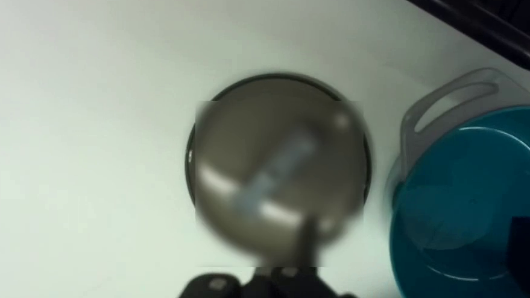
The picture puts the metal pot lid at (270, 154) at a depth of 26.6 cm.
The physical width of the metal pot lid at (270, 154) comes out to 10.9 cm.
